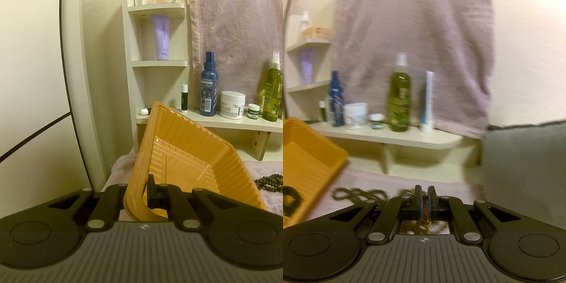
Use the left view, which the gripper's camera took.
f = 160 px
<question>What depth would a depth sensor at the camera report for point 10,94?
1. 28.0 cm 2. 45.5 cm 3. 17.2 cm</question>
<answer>1</answer>
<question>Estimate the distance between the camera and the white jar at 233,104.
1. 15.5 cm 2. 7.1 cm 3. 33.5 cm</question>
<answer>3</answer>
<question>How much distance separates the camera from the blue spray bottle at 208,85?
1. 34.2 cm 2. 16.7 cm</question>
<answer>1</answer>
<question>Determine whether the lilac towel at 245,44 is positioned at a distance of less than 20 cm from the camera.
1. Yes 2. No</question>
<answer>2</answer>
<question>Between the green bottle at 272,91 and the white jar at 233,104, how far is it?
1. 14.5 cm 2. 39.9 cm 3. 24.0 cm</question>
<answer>1</answer>
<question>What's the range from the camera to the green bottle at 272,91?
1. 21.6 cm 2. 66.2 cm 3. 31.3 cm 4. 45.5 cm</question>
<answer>3</answer>
